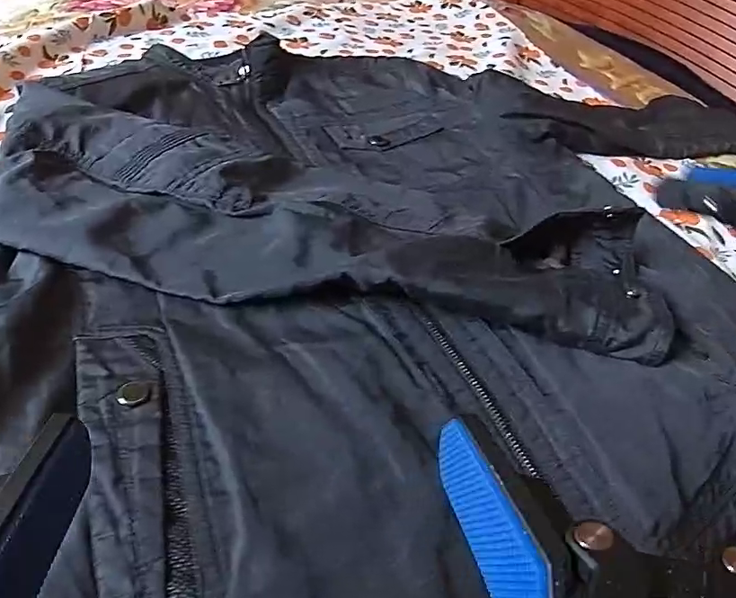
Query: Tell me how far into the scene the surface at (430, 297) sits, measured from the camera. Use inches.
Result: 11.2
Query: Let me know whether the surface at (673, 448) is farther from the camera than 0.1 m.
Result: yes
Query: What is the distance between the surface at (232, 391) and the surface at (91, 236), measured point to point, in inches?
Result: 6.1
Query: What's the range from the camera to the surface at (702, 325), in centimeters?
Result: 31.5
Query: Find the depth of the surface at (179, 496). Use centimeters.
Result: 18.1
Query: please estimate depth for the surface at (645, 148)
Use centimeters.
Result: 56.1
